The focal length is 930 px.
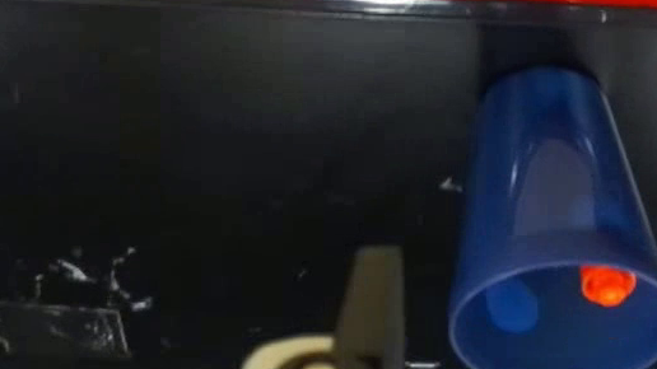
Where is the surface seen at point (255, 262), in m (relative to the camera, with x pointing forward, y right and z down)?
(0.520, -0.038, 0.042)

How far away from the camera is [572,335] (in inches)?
14.68

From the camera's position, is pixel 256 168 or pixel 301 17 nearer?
pixel 301 17

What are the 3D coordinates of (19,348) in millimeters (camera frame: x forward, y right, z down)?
(603, -181, 98)

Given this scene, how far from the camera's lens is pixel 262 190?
18.73 inches

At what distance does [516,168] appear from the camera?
1.167ft

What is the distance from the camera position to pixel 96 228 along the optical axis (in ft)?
1.677

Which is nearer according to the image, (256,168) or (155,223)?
(256,168)

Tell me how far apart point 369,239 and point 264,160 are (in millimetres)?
75

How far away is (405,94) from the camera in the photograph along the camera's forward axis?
1.371 ft

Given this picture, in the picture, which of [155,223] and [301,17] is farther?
[155,223]

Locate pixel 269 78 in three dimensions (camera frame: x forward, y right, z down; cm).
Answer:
(42.0, -2.5, -4.7)

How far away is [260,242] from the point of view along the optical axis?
0.506 meters

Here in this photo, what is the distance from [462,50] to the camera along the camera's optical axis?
0.396 m

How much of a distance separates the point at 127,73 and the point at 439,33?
13.9 cm

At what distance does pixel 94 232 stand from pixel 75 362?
0.132 meters

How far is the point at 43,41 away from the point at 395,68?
14.9 centimetres

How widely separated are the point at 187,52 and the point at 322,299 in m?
0.181

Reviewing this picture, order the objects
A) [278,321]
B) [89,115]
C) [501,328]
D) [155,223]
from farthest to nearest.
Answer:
[278,321], [155,223], [89,115], [501,328]

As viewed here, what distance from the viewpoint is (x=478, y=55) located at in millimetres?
397

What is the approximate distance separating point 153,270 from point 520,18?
10.13 inches

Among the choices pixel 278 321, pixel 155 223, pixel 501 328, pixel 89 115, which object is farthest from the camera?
pixel 278 321

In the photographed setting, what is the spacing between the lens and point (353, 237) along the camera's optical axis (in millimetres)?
495
